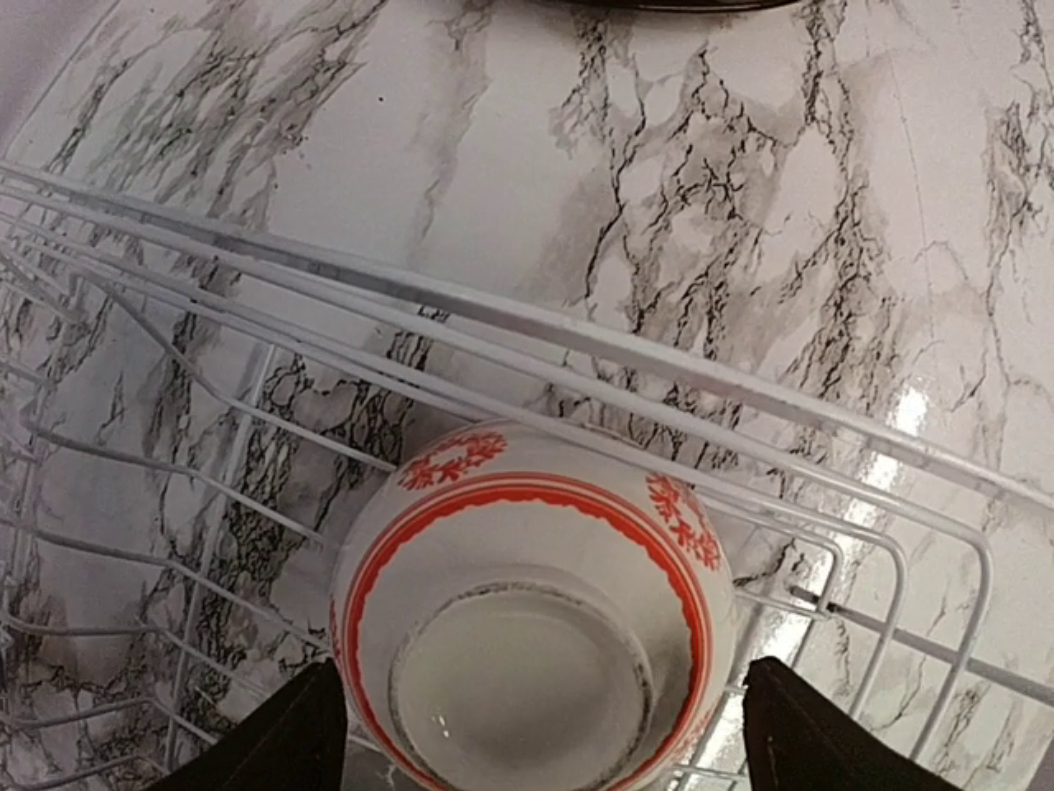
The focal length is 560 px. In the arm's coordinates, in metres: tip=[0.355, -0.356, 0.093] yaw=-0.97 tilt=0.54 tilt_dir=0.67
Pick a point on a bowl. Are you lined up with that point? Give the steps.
Bowl: pixel (532, 613)
Going straight down, the gripper lands at: (543, 696)
Offset right in the image: about -0.002 m
Offset up in the image: about 0.017 m
Image right, in the arm's axes = (cos(yaw), sin(yaw)) = (cos(-0.97), sin(-0.97)) = (0.565, -0.825)
Image up, in the arm's axes = (-sin(yaw), cos(yaw)) = (0.825, 0.565)
Move = offset right * image right + offset up * image up = -0.002 * (0.565, -0.825) + 0.017 * (0.825, 0.565) = (0.013, 0.011) m
New position = tip + move = (0.355, -0.356) + (0.013, 0.011) = (0.368, -0.345) m
Length of the move = sqrt(0.013^2 + 0.011^2) = 0.017 m
Lined up (within 0.02 m)? 0.017 < 0.02, so yes
